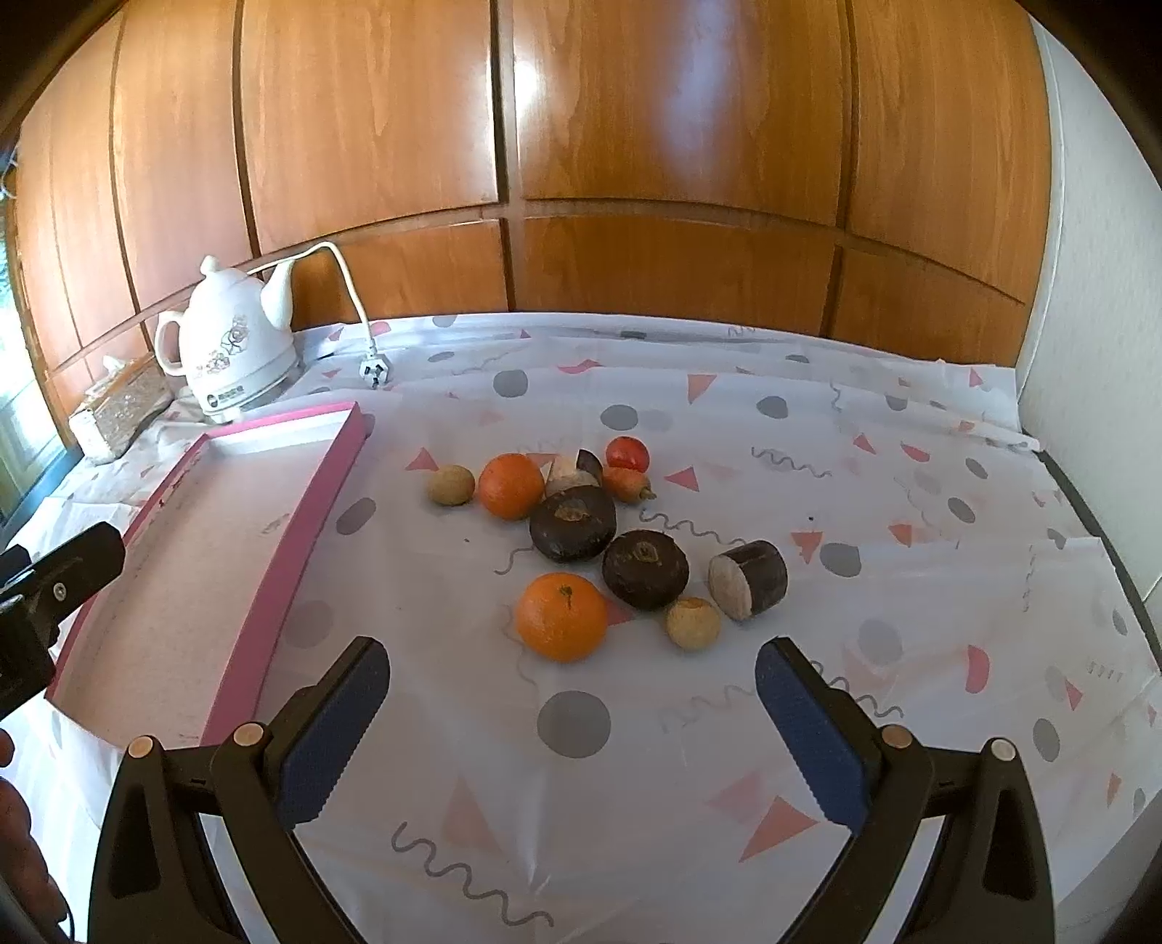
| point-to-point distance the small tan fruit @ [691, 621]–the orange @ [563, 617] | 5.8 centimeters |
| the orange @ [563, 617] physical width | 4.1 centimeters |
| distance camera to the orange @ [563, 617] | 18.4 centimeters |
